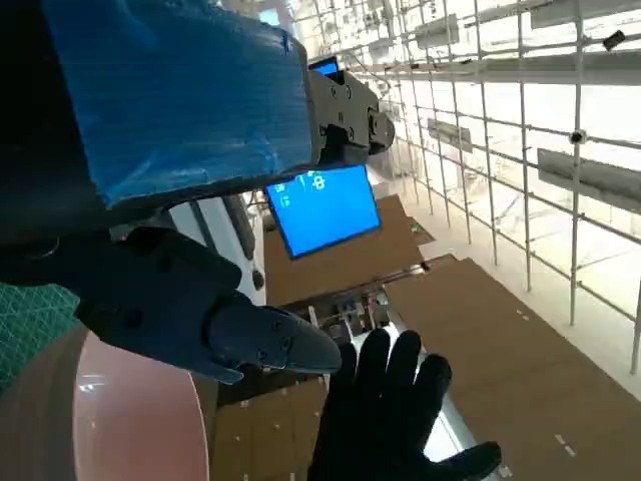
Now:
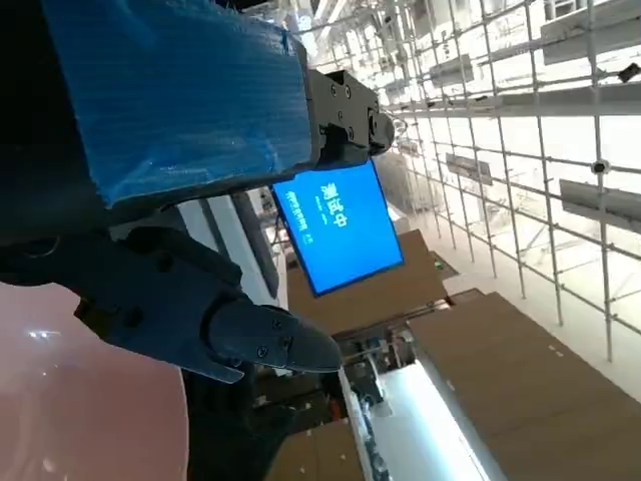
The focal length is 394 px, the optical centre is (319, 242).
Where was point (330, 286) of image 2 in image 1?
[306, 249]
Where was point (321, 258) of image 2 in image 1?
[298, 221]
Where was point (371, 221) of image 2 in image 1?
[350, 185]
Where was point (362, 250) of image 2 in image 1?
[340, 214]
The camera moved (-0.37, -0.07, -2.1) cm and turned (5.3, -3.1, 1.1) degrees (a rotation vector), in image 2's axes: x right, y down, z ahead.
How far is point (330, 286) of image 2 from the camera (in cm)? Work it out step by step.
Same point in image 1: (306, 249)
Lens distortion: small
Corrected for the turn = (306, 249) rotated by (-5.3, 3.1, -1.1) degrees = (328, 286)
Disparity in x = 328 - 330 = -2 px, too small to triangulate
Depth by eye ≈ 133.0 cm
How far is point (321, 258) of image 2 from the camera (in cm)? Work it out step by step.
Same point in image 1: (298, 221)
Lens distortion: small
Corrected for the turn = (298, 221) rotated by (-5.3, 3.1, -1.1) degrees = (319, 258)
Disparity in x = 319 - 321 = -2 px, too small to triangulate
Depth by eye ≈ 130.5 cm
